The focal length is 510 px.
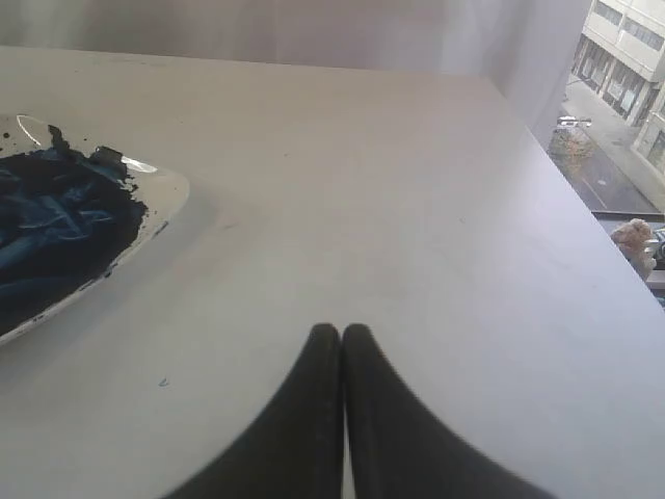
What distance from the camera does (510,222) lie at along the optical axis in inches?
16.94

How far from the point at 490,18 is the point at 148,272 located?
0.59 metres

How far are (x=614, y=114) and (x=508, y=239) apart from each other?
2604 millimetres

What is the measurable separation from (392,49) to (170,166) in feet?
1.35

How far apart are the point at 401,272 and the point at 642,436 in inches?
6.58

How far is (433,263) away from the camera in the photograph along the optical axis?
38.0 cm

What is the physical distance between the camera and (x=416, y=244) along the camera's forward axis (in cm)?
39.7

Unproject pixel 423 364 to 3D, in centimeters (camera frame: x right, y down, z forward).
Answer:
(5.7, 8.5, 30.5)

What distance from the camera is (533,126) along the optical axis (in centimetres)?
79.7

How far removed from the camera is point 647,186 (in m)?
2.11

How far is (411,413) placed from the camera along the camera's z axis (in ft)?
0.26

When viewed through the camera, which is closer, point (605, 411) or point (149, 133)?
point (605, 411)

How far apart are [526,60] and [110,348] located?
0.68m

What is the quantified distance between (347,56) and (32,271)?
0.55 m

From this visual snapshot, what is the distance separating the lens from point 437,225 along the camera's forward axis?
0.42m

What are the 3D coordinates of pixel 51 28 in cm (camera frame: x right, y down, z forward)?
(-39.0, -27.1, 73.2)

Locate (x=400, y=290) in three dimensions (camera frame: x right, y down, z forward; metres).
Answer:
(0.050, 0.048, 0.355)

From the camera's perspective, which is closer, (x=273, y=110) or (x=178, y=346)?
(x=178, y=346)

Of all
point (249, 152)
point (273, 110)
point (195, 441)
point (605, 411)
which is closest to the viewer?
point (195, 441)

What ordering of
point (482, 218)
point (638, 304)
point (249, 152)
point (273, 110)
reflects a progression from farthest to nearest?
point (273, 110), point (249, 152), point (482, 218), point (638, 304)

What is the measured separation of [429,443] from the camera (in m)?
0.07

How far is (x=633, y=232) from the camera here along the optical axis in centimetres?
141.7
